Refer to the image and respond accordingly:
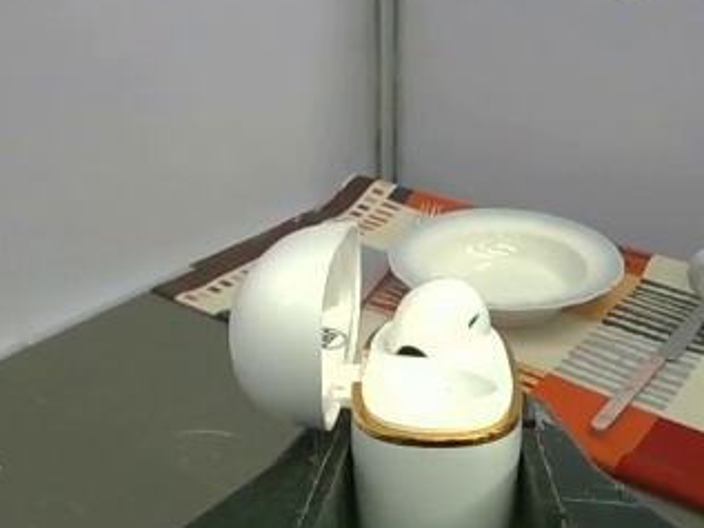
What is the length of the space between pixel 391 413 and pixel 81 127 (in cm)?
69.9

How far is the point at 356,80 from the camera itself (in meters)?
1.01

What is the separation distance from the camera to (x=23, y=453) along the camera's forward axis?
1.982 ft

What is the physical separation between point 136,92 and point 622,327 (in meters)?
0.47

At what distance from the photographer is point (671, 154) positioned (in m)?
0.83

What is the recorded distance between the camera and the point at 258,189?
934 mm

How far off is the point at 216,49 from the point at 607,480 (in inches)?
31.10

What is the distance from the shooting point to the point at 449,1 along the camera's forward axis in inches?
37.29

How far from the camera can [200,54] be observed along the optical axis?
830mm

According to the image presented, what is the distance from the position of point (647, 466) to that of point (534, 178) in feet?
1.48

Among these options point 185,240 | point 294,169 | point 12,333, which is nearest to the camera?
point 12,333

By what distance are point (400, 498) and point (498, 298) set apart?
66.7cm

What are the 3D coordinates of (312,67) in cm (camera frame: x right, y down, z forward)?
(-4.1, -21.0, 94.9)

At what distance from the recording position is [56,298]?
0.78 metres

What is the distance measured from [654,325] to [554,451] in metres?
0.66

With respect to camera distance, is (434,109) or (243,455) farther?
(434,109)

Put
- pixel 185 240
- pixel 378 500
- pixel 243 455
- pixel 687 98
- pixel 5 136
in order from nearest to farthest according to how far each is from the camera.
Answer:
pixel 378 500 → pixel 243 455 → pixel 5 136 → pixel 687 98 → pixel 185 240

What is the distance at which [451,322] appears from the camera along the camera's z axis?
13.0 centimetres

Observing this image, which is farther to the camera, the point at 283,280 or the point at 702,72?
the point at 702,72

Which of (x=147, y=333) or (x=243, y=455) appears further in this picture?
(x=147, y=333)

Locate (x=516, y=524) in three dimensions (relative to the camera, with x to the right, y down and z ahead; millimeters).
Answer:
(22, 35, 114)

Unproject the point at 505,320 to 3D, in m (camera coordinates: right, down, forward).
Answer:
(0.127, 0.047, 0.709)

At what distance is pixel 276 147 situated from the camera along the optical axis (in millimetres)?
939
